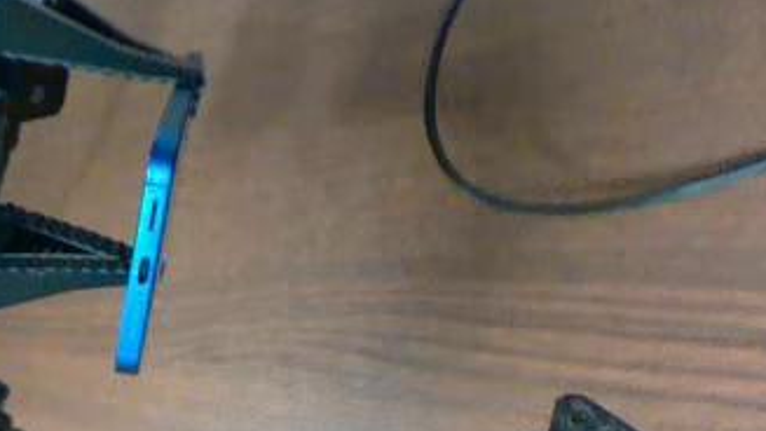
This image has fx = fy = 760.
How far apart sideways are the gripper tips and the phone, and in what direction? A rough figure will do.
It comes to 0.04 metres left.
How far forward until the jaws are level with the phone? A rough figure will do.
0.13 metres in the pointing direction.
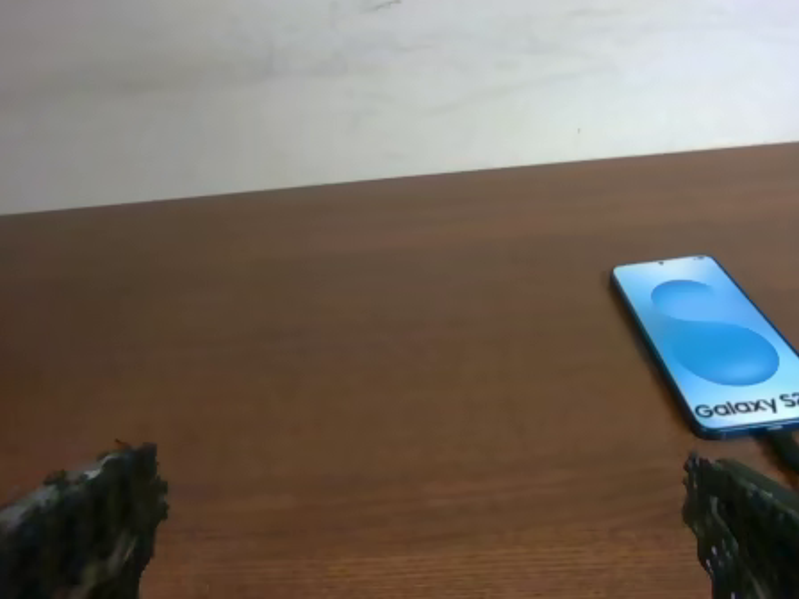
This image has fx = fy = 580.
How far apart sideways are the gripper tips and the phone, and in what direction? A rough figure will do.
It comes to 0.17 metres right.
How far forward until the jaws are level with the phone? A rough figure will do.
0.18 metres in the pointing direction.
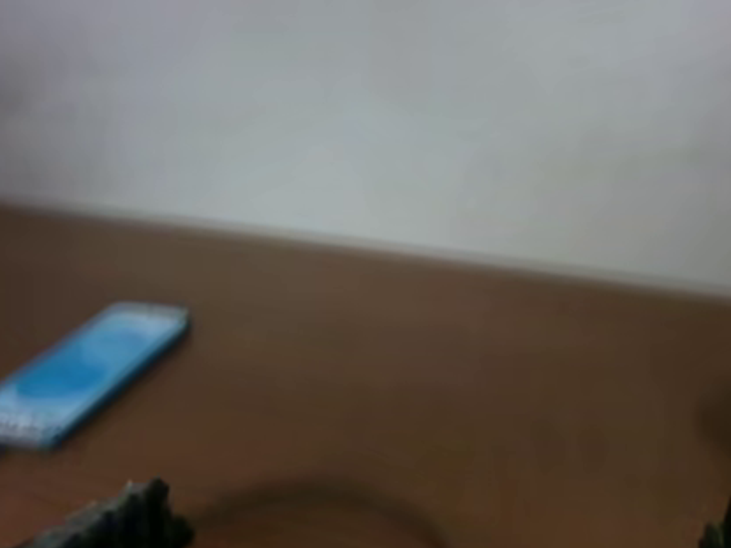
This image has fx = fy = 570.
How far apart sideways are the gripper tips and the phone, and in what direction? A rough figure will do.
It comes to 0.28 metres left.
How far forward until the jaws are level with the phone? A rough figure will do.
0.23 metres in the pointing direction.
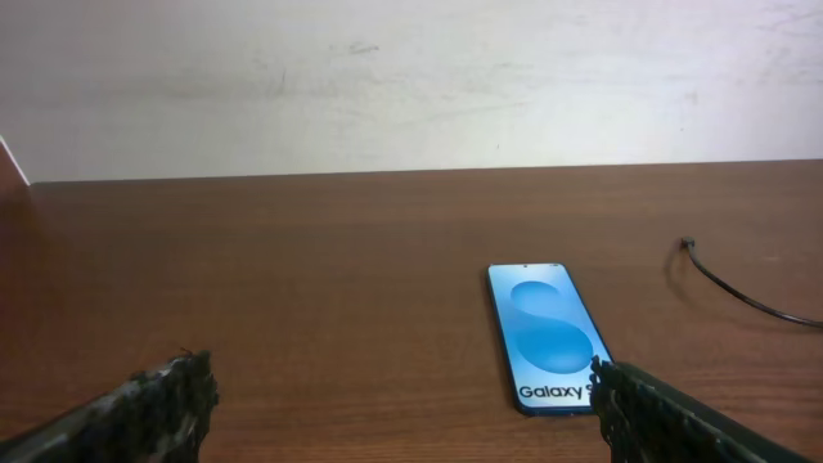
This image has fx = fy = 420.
How far apart sideways are the gripper tips and the phone, and in what direction? A rough figure will do.
It comes to 0.11 metres right.
How far forward until the jaws are level with the phone? A rough figure will do.
0.18 metres in the pointing direction.
